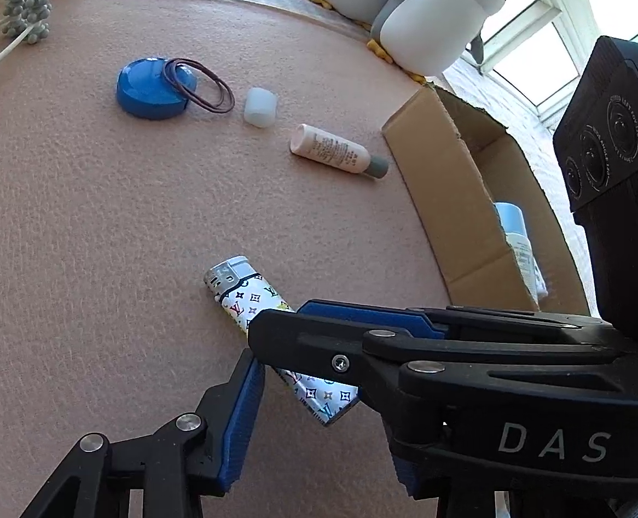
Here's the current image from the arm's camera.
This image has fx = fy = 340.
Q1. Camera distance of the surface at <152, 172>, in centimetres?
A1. It's roughly 15.4 cm from the lens.

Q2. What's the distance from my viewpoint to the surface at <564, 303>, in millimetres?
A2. The surface at <564, 303> sits about 286 mm away.

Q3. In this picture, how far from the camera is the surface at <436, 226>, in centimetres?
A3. Maybe 24.2 cm.

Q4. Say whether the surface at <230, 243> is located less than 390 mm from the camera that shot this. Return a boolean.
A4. true

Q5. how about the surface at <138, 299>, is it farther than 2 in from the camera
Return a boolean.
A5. true

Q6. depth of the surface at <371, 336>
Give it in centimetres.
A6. The camera is 7.8 cm from the surface at <371, 336>.

